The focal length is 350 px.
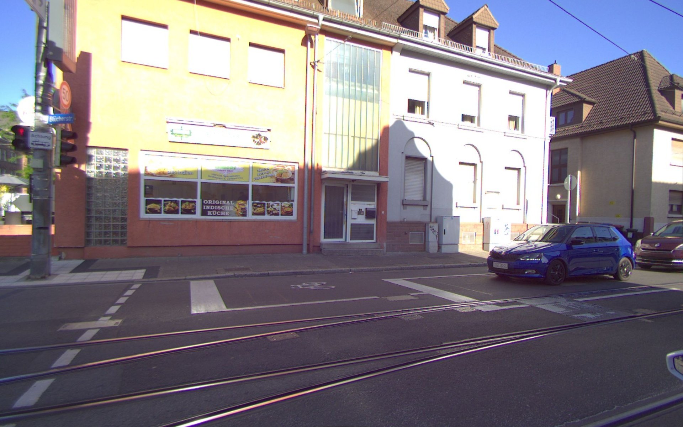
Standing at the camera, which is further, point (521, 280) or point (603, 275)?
point (603, 275)

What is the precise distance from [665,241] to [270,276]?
468 inches

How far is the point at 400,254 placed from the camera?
1232 cm

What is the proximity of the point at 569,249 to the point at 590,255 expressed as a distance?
0.72 meters

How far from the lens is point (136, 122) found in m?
9.73

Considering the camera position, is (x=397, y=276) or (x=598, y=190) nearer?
(x=397, y=276)

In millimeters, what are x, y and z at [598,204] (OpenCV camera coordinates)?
(16223, -733, 22345)

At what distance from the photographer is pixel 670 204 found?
71.2 feet

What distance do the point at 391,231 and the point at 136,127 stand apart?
880cm

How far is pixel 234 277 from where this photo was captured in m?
8.10

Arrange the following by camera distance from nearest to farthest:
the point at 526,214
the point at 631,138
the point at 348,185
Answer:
the point at 348,185 → the point at 526,214 → the point at 631,138

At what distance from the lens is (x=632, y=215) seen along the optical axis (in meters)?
20.6

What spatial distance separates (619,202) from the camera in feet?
69.8

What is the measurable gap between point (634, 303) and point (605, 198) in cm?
1966

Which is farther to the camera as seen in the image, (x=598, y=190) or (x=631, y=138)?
(x=598, y=190)

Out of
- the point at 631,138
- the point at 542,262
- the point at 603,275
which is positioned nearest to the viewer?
the point at 542,262

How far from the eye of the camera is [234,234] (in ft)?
35.7

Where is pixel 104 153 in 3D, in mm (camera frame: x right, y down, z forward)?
(-6515, -1641, 9522)

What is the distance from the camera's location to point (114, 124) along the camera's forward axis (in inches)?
375

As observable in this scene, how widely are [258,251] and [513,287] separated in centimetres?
738

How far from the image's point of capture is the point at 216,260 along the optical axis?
9.73 m

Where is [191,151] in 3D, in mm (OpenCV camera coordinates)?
(-4493, -1830, 10344)

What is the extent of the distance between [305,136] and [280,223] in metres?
2.86
